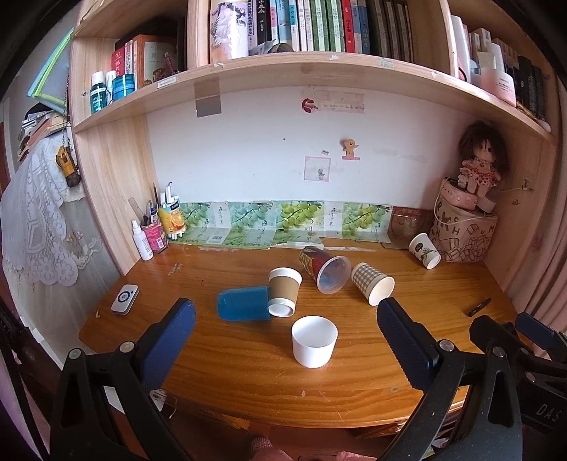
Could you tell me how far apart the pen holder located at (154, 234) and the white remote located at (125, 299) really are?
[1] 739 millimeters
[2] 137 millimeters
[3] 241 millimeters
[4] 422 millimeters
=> 3
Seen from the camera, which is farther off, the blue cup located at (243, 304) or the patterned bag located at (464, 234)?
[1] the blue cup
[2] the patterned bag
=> 2
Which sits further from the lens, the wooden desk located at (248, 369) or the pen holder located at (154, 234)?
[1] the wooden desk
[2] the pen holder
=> 2
